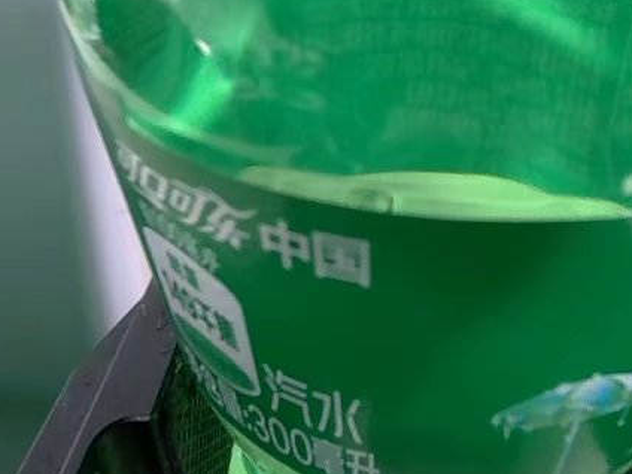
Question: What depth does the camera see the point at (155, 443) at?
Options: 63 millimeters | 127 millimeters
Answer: 63 millimeters

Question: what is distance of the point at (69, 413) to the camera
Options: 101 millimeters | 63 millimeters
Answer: 63 millimeters

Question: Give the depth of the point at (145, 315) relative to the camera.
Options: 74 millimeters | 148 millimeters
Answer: 74 millimeters

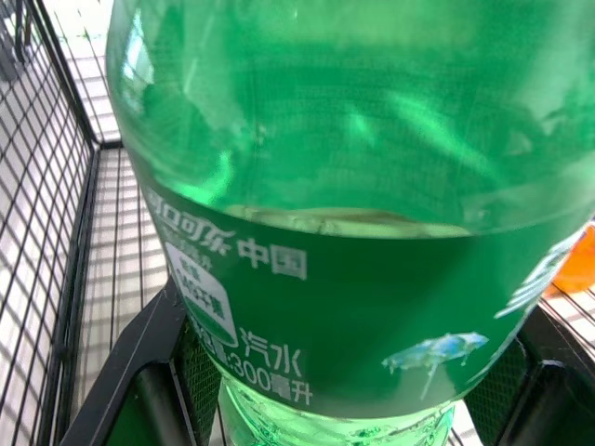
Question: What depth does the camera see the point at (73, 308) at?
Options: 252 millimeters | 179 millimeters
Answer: 179 millimeters

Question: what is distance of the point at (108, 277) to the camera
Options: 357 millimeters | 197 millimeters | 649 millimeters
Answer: 197 millimeters

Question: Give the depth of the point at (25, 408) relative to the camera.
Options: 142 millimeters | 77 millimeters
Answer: 142 millimeters

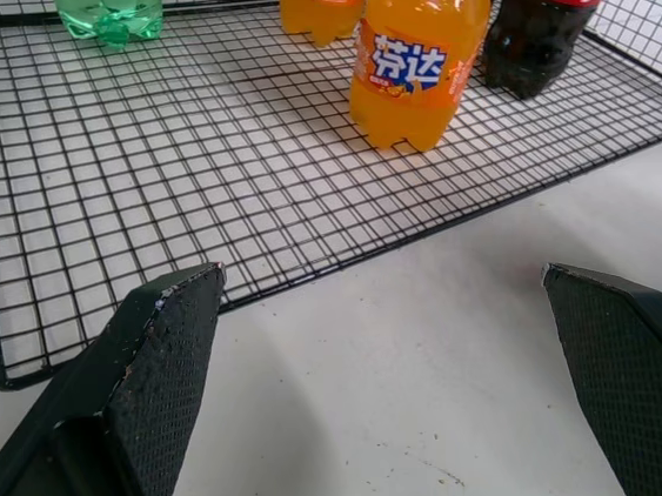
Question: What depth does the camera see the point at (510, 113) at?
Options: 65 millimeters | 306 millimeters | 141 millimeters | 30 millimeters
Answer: 306 millimeters

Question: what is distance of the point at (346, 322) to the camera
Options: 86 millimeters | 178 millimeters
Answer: 178 millimeters

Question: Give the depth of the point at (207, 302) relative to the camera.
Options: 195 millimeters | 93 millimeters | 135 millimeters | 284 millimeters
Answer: 93 millimeters

